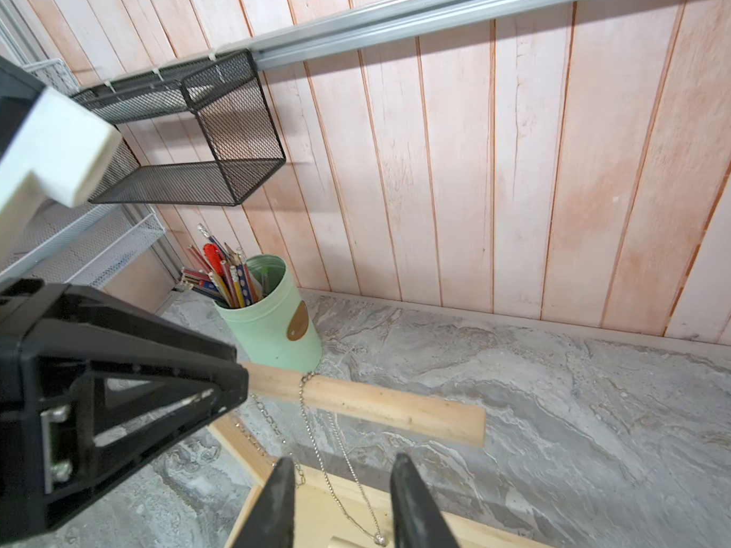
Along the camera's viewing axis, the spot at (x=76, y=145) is 115 mm out.
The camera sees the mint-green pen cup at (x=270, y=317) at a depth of 445 mm.
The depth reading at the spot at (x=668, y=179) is 366 mm.
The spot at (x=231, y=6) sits 426 mm from the camera.
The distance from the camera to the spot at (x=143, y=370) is 135 mm.
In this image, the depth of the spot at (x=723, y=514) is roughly 330 mm.
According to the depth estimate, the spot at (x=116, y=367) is 127 mm from the camera.
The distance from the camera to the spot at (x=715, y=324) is 426 mm.
